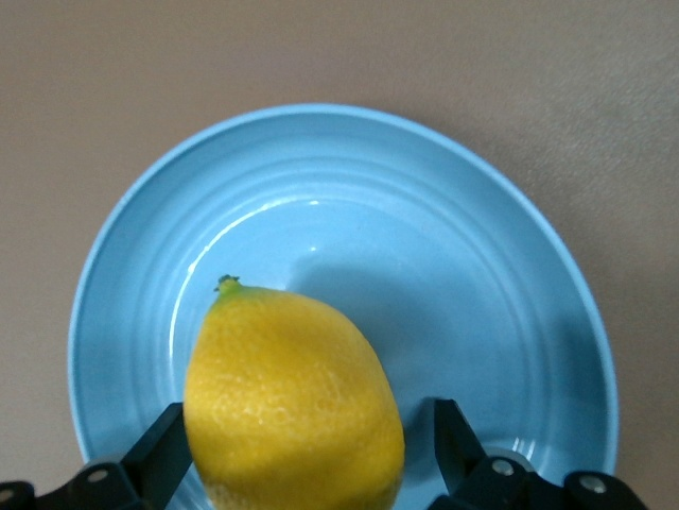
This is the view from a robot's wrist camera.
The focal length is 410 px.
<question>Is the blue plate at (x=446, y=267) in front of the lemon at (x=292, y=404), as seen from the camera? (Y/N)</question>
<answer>N</answer>
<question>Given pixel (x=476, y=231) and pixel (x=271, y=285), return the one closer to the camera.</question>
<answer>pixel (x=476, y=231)</answer>
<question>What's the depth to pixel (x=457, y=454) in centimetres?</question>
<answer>11.9 cm</answer>
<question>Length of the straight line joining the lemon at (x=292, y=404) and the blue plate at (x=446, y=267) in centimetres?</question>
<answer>7.0 cm</answer>
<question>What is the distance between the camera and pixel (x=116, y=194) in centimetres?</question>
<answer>18.5 cm</answer>
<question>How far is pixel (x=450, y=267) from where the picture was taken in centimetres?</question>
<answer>14.1 cm</answer>
